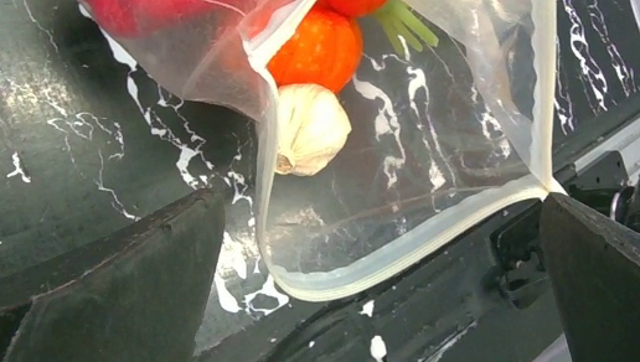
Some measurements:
larger camera distance pixel (154, 270) or pixel (181, 140) ... pixel (181, 140)
Euclidean distance pixel (305, 191) to pixel (6, 156) ... 6.5 inches
far object pixel (449, 42) vs pixel (305, 191) ... pixel (449, 42)
depth reading for pixel (6, 156) ... 11.2 inches
pixel (370, 334) distance from viewpoint ... 14.9 inches
pixel (479, 160) distance to camera ... 16.9 inches
3D dist pixel (370, 334) to pixel (154, 270) ... 11.3 inches
pixel (449, 42) to pixel (479, 160) straight line ... 3.9 inches
